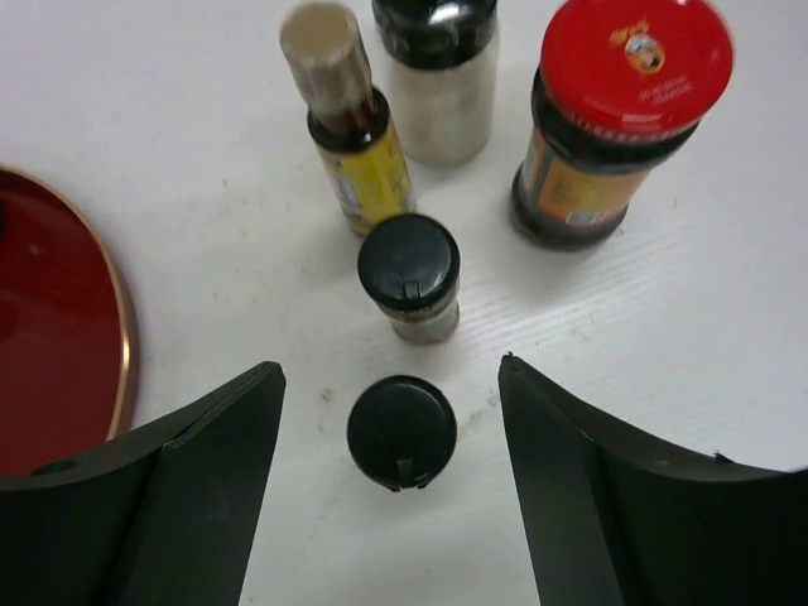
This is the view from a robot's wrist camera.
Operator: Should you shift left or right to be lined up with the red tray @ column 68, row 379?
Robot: left
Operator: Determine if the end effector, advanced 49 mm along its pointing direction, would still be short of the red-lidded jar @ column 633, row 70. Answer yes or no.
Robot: yes
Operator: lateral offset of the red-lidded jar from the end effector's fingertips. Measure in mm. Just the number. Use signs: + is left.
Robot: -85
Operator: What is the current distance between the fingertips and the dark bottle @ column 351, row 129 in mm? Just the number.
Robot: 108
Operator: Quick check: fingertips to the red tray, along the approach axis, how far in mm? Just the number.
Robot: 83
